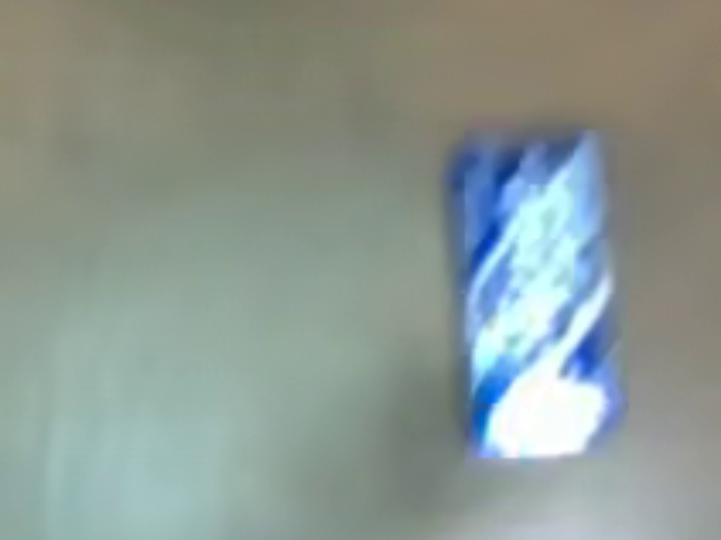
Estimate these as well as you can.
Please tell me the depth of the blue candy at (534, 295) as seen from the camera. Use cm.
It's about 27.3 centimeters away.
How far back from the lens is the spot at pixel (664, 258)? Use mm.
295 millimeters, roughly.
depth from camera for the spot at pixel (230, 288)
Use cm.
Depth: 29.7 centimeters.
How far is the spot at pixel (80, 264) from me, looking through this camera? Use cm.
Close to 29.8 centimeters.
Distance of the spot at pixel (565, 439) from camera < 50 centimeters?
Yes
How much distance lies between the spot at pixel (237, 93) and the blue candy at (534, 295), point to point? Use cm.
I get 9.8 centimeters.
